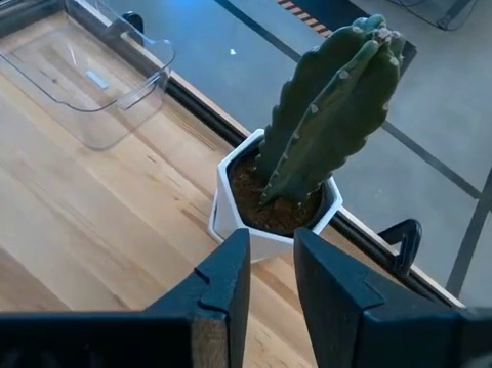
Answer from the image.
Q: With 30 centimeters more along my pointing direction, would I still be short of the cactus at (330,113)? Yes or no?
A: no
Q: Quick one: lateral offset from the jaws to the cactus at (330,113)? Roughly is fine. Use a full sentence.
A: I need to move sideways to line up with the cactus at (330,113), and the move is 5 centimeters to the right.
